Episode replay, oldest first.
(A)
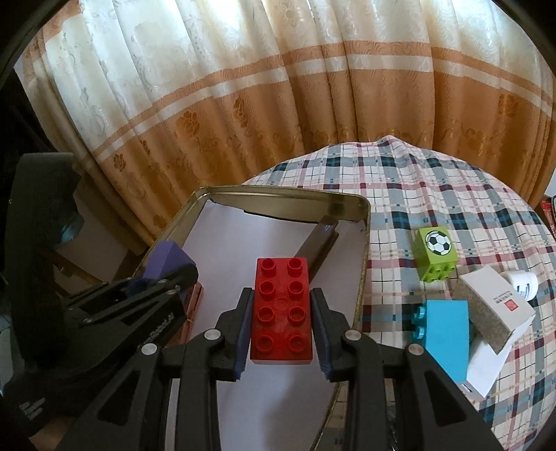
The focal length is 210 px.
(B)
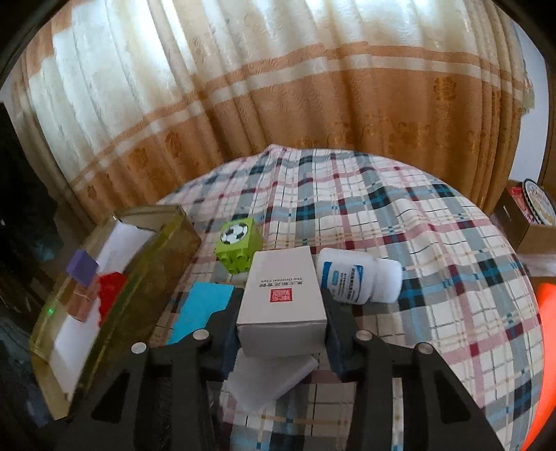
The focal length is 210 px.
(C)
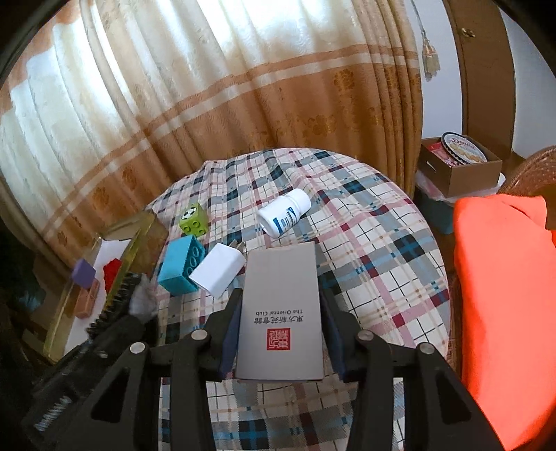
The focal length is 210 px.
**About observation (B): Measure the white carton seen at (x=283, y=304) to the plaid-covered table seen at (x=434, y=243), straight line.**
About 13.3 cm

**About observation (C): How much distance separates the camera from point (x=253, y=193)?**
About 31.8 cm

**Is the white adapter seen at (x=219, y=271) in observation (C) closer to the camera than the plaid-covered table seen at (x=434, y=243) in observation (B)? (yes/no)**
No

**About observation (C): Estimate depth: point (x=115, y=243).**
About 33.9 cm

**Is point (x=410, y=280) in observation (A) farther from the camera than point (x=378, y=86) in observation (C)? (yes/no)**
No

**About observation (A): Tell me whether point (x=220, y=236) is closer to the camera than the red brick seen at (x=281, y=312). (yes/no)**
No

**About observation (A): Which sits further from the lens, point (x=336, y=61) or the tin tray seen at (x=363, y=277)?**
Point (x=336, y=61)

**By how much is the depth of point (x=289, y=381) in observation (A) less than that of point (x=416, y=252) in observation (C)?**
2.2 cm

